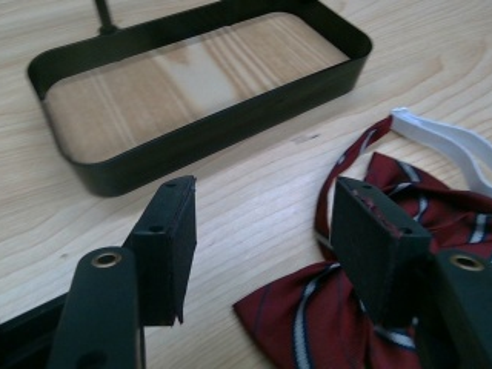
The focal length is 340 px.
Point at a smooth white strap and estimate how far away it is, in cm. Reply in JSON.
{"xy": [448, 139], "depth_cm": 19.7}
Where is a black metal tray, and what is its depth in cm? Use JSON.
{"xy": [113, 176], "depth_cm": 16.5}
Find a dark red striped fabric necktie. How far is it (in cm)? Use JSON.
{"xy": [305, 322], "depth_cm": 13.5}
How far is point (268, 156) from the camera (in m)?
0.199
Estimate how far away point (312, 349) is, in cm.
12.9
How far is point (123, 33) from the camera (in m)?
0.213
